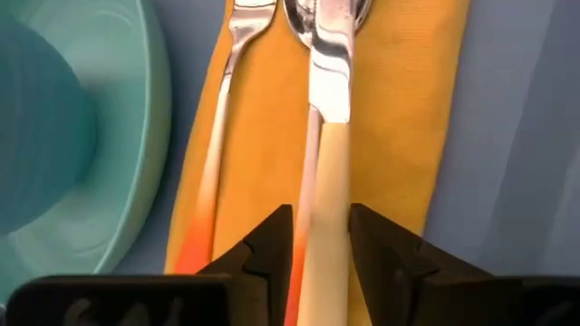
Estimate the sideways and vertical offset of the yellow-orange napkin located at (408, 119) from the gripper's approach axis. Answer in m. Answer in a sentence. Aligning the claw with the yellow-orange napkin located at (408, 119) in the gripper's own frame takes 0.034 meters right and 0.032 meters up.
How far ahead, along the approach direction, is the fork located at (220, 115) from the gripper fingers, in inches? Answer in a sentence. In the gripper's forward direction, the gap from the tips to the fork located at (220, 115) measures 1.8 inches.
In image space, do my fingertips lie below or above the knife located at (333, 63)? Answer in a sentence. The fingertips appear below the knife located at (333, 63) in the image.
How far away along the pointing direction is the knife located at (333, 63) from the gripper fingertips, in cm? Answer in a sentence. In the gripper's forward direction, the gap from the tips to the knife located at (333, 63) measures 3.0 centimeters.
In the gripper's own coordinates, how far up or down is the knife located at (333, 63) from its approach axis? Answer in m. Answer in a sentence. The up/down offset of the knife located at (333, 63) from the tool axis, in the gripper's frame, is 0.052 meters up.
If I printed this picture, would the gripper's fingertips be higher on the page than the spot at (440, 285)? Yes.
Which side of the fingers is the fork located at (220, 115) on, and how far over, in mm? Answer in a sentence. Lining my fingers up with the fork located at (220, 115) takes a sideways move of 46 millimeters left.
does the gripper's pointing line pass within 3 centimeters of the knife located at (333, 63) no
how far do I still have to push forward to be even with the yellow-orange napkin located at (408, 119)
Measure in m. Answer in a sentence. The approach-axis offset between the TCP and the yellow-orange napkin located at (408, 119) is 0.015 meters.
